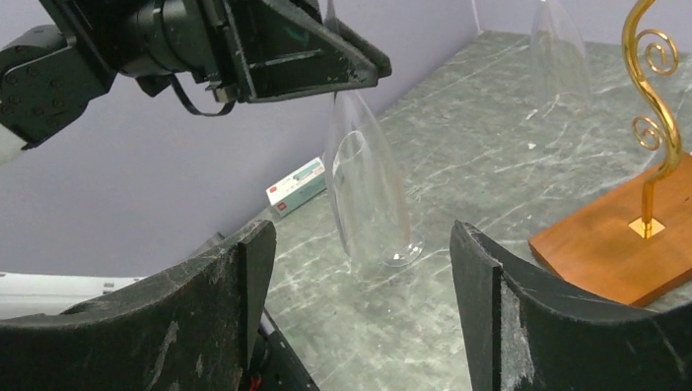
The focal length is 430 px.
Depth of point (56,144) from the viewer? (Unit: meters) 0.610 m
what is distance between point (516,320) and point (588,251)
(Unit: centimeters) 42.3 cm
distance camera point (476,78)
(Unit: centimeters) 78.7 cm
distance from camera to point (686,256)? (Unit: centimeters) 38.5 cm
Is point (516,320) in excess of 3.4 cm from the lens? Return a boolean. True
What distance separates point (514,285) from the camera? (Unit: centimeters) 8.5 cm
